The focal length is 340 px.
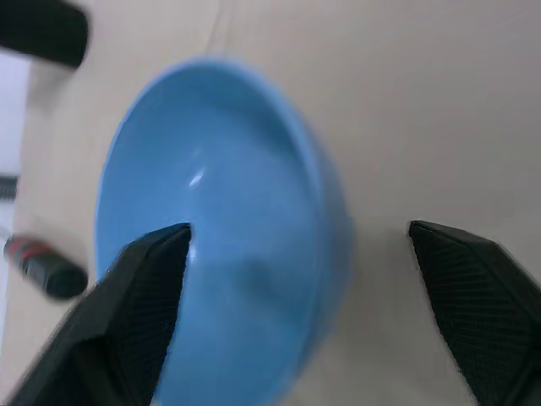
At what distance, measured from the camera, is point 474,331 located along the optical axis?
0.235ft

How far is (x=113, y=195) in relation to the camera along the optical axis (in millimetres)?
173

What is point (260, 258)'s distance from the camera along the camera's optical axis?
14.9 centimetres

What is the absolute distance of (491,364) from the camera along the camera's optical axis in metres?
0.067

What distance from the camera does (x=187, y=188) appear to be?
181mm

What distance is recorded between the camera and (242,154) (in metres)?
0.162

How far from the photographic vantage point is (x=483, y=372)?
70mm

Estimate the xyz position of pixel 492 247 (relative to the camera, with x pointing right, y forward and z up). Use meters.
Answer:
(0.049, 0.074, -0.010)

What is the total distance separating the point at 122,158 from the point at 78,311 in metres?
0.126

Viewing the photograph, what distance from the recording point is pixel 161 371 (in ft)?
0.245

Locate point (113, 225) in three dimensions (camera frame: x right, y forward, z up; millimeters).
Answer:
(-81, 173, -11)

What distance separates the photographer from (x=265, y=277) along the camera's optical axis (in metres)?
0.145

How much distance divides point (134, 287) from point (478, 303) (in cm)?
7.1

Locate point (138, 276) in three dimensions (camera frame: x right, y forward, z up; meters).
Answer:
(-0.027, 0.067, -0.014)
